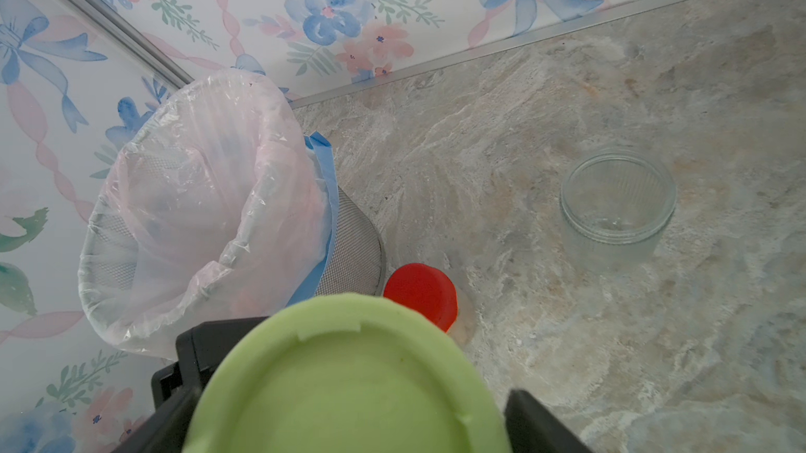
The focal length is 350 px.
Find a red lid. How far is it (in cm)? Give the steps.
Pixel: (419, 287)
Edges: (393, 272), (457, 309)
Span in pixels = √((457 − 393)² + (309 − 272)²) = 74 px
Real span ≈ 7.0 cm
Distance = focal length × real span / span in pixels = 350 × 7.0 / 74 = 33.1 cm
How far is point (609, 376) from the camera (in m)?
0.350
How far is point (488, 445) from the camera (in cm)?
7.6
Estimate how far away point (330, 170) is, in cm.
38.8
